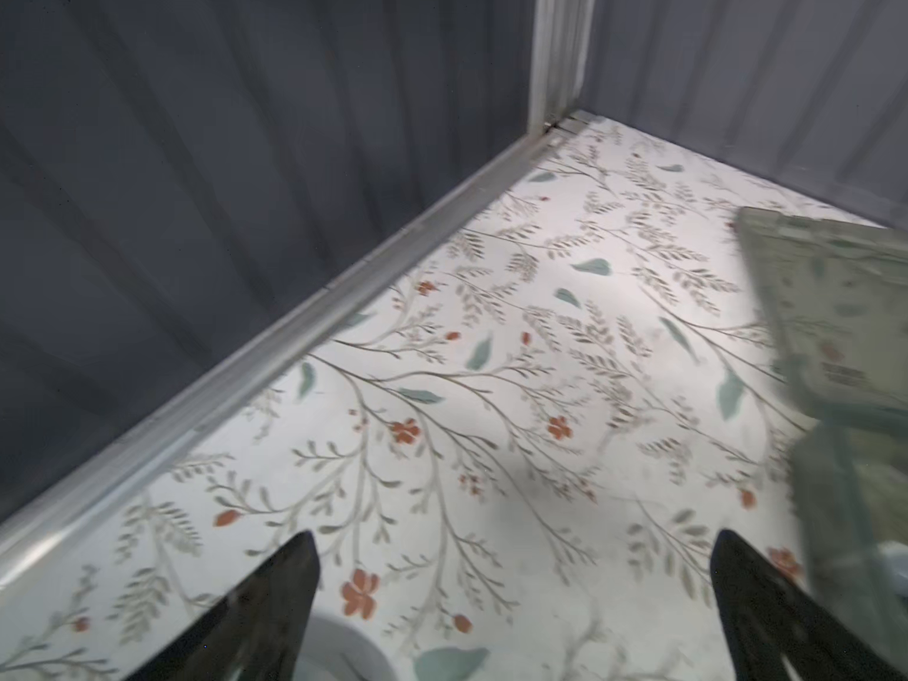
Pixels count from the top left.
* **the blurred lid at (902, 317) lateral side:** right
* **measured depth of the blurred lid at (902, 317):** 29.6 centimeters
